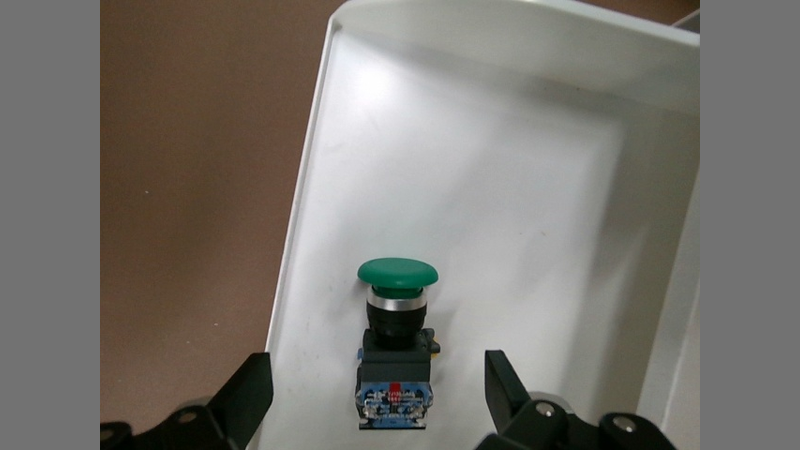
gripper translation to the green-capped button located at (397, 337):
right 1 centimetre; up 1 centimetre; forward 0 centimetres
